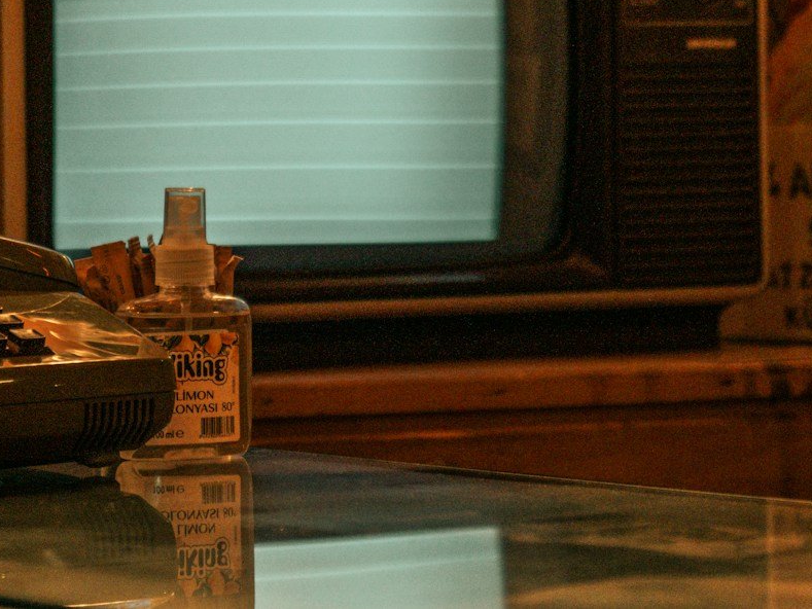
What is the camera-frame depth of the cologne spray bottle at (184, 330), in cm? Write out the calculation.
Edges: (174, 186), (196, 456)
True span parallel to the image plane ~ 14.5 cm
Span in the image = sqrt((196 - 174)**2 + (456 - 186)**2) = 271 px
Focal length ~ 4300 px
Depth = focal length * true span / span in the image = 4300 * 14.5 / 271 = 230.1 cm
